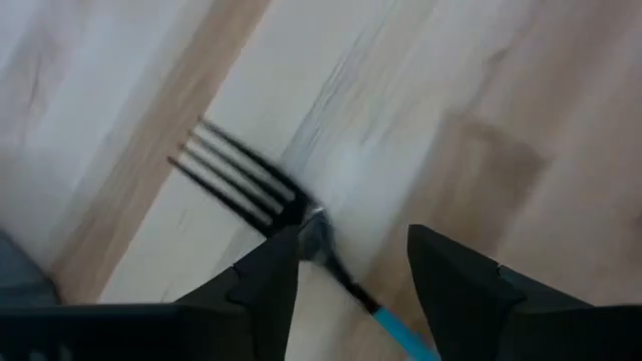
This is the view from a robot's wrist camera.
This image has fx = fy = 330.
> Need depth of the turquoise-blue handle at (403,335) from the camera.
a) 0.223 m
b) 0.124 m
b)
> How far should you strafe to line up with the turquoise-blue handle at (403,335)?
a) 0.020 m to the left
b) 0.020 m to the right
b)
